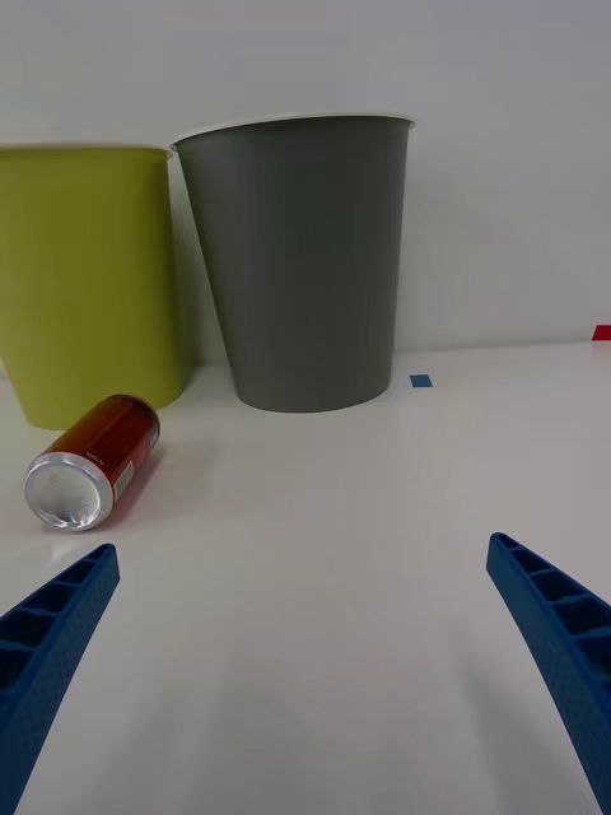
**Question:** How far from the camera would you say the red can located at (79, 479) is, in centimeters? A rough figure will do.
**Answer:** 28 centimeters

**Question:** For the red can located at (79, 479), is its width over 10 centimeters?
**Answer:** nope

